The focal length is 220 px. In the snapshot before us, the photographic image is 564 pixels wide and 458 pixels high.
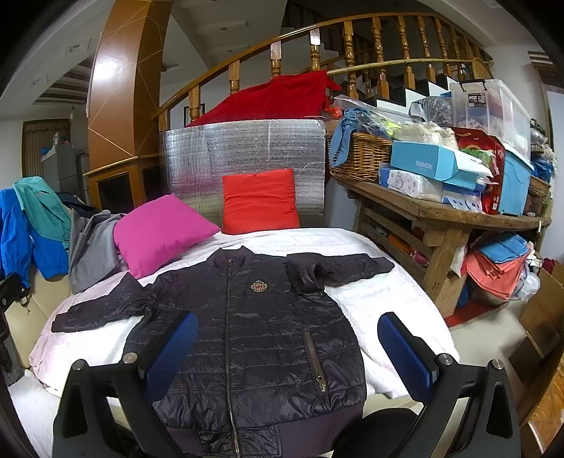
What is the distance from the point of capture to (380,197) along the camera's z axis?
0.735 meters

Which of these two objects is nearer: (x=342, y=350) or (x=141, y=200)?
(x=342, y=350)

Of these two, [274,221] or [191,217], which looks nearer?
[191,217]

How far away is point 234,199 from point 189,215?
0.375m

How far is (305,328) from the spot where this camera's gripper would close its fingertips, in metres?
0.337

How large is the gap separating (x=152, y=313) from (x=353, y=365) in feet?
1.547

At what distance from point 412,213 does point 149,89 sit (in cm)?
148.5

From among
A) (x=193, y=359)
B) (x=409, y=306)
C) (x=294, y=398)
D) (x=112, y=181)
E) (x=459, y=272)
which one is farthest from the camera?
(x=112, y=181)

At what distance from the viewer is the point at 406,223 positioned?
953mm

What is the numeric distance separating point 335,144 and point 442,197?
474 mm

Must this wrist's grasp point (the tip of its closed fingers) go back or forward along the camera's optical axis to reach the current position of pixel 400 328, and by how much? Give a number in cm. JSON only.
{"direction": "back", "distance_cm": 4.0}

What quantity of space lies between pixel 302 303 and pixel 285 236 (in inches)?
18.57

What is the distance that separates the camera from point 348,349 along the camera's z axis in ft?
1.220

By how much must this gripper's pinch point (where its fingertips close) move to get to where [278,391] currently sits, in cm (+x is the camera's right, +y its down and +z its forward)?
(-1.4, 20.4, 17.7)

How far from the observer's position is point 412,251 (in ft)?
3.042

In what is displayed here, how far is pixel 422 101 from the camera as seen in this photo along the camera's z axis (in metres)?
0.833

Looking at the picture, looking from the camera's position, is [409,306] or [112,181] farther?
[112,181]

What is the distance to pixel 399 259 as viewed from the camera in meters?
0.983

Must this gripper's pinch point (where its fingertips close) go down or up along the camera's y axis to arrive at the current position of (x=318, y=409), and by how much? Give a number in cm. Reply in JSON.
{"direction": "down", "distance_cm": 22.4}

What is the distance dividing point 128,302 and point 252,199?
818 millimetres

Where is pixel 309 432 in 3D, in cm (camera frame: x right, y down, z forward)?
(3.7, 28.7, 24.5)

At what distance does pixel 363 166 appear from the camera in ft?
2.703

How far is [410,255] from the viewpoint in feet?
3.113

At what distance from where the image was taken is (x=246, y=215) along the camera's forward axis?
1.074 metres

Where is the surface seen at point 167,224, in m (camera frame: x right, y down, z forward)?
(-0.444, -0.085, 0.725)

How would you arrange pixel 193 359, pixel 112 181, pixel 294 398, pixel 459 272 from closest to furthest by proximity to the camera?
pixel 294 398
pixel 193 359
pixel 459 272
pixel 112 181

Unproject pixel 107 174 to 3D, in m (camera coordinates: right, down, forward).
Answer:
(-0.988, -0.405, 0.850)
